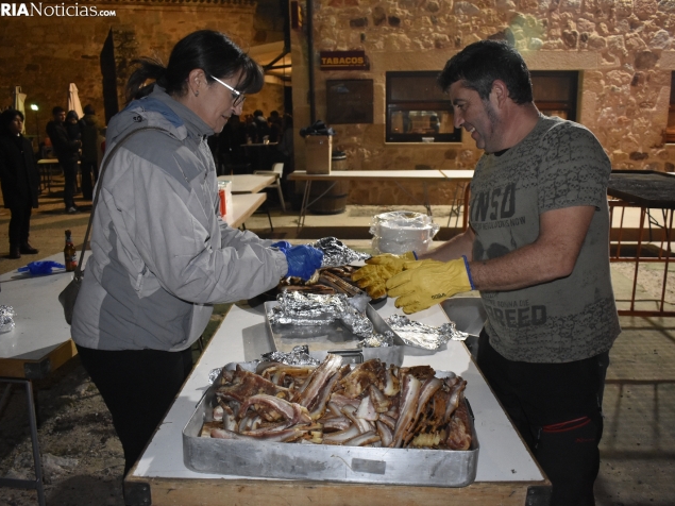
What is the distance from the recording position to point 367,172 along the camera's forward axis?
9077 millimetres

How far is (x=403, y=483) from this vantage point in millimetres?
1417

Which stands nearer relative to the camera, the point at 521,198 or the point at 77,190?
the point at 521,198

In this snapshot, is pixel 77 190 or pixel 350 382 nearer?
pixel 350 382

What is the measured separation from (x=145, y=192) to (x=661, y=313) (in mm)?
4949

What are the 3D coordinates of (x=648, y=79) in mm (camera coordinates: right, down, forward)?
(5762, -3215, 10185)

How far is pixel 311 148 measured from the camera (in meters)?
8.09

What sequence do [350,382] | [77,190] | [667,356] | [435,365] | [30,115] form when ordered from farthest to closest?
1. [30,115]
2. [77,190]
3. [667,356]
4. [435,365]
5. [350,382]

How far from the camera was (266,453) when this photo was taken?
1.43 m

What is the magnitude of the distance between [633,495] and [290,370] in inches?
90.7

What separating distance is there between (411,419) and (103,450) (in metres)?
2.67

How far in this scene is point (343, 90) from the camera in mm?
10211

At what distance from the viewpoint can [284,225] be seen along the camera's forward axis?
375 inches

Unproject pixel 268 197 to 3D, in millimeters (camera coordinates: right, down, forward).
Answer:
(-1449, -1172, 11757)

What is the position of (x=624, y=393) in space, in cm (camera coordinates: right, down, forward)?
(211, 103, 405)

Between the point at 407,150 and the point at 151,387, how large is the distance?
907 centimetres

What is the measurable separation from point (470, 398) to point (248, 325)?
1142 mm

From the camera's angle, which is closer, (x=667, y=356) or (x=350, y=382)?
(x=350, y=382)

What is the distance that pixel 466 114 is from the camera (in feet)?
7.06

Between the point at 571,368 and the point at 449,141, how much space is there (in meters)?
9.06

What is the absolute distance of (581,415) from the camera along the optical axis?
2.07 metres

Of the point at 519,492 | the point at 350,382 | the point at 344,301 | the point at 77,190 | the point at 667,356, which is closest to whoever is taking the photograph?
the point at 519,492

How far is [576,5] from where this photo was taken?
989 cm
